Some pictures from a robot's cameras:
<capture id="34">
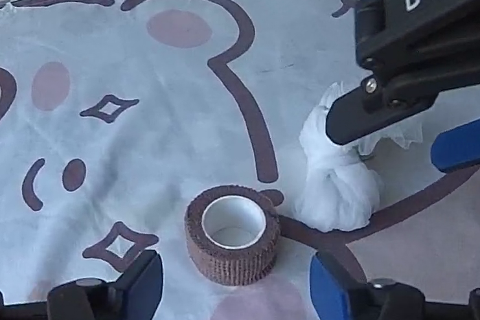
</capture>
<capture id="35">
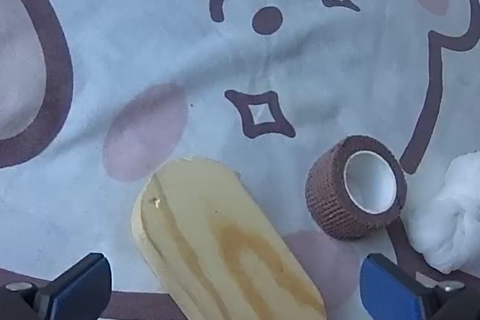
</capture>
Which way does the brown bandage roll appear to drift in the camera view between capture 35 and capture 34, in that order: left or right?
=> left
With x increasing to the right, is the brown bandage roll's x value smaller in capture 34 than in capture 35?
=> yes
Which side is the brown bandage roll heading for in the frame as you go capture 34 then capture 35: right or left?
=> right
